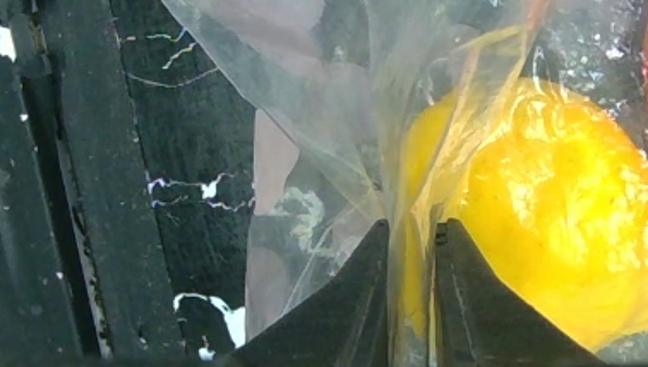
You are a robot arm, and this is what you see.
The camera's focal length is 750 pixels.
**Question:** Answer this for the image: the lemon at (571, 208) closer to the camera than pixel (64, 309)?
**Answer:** Yes.

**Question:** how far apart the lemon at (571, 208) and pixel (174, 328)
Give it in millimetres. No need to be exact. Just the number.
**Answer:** 146

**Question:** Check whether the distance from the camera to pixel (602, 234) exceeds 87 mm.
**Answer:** Yes.

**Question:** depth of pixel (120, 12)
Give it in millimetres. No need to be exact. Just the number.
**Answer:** 236

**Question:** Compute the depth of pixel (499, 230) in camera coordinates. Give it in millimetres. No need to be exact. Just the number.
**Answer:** 167

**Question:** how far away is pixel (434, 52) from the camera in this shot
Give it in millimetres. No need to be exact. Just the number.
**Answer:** 213

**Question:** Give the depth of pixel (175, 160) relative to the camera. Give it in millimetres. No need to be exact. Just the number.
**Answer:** 243

